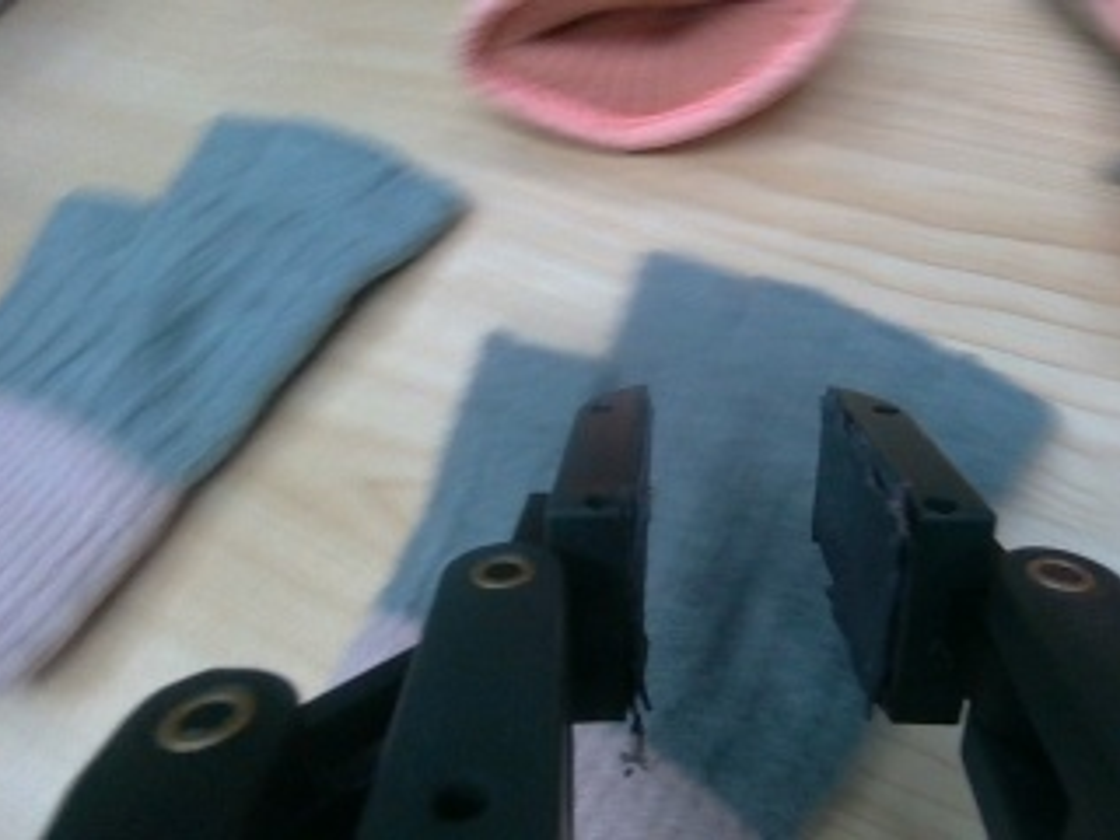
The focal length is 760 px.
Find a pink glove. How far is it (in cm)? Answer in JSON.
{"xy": [631, 75], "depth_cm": 19.5}
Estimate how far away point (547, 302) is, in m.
0.189
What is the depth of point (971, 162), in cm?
19.3
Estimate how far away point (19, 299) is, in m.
0.213
